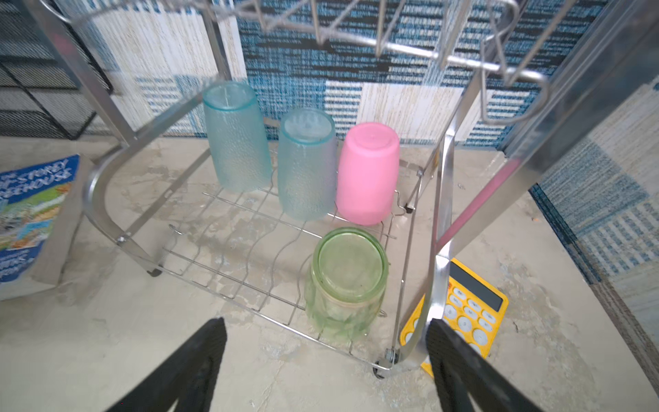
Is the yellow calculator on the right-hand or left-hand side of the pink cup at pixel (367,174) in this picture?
right

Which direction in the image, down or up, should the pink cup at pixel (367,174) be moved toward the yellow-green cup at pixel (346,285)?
down

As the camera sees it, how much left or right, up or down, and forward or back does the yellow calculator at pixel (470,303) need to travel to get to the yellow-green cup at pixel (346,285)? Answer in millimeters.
left by 171 mm, up by 63 mm, back by 123 mm

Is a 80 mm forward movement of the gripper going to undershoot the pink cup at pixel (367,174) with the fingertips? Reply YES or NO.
YES

